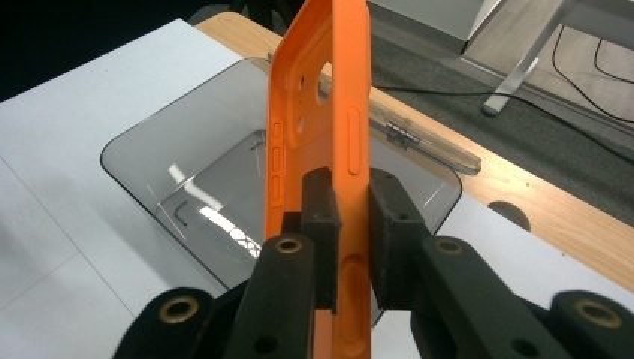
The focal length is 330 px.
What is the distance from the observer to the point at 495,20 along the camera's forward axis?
5.969 feet

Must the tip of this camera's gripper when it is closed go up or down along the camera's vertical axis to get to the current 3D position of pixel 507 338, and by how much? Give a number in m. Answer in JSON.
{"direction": "down", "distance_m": 0.016}

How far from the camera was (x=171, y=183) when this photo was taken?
34.3 cm

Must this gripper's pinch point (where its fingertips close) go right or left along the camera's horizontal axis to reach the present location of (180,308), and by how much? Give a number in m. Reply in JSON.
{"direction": "left", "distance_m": 0.033}

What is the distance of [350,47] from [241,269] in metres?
0.242

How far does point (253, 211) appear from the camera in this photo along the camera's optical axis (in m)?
0.327

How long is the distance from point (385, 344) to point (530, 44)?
1.994 m

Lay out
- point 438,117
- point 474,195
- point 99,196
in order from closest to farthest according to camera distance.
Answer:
point 99,196 → point 474,195 → point 438,117

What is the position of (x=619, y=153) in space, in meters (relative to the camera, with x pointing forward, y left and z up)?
(1.325, -1.245, 0.105)

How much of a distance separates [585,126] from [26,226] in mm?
1835

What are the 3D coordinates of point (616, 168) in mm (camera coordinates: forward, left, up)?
(1281, -1193, 42)

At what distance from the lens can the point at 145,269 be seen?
291 mm

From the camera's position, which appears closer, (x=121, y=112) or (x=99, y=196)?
(x=99, y=196)

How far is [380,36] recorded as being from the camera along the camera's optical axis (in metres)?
1.713

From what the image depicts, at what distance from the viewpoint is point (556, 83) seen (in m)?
1.554

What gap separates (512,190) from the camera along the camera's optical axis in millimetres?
383

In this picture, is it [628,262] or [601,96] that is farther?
[601,96]

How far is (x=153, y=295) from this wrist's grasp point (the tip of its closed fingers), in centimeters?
24.3

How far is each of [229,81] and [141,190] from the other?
13.0 cm

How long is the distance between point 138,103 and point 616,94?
6.626 ft

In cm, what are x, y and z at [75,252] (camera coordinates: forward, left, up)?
(29.7, 22.1, -6.7)

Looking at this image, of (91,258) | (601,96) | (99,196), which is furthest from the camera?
(601,96)

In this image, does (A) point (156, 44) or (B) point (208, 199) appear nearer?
(B) point (208, 199)

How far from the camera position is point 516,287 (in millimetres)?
296

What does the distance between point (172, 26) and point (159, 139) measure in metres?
0.318

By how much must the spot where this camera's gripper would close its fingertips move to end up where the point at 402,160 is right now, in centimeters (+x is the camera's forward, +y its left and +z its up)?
(26.0, -9.1, 2.7)

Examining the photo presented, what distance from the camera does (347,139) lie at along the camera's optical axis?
0.310 feet
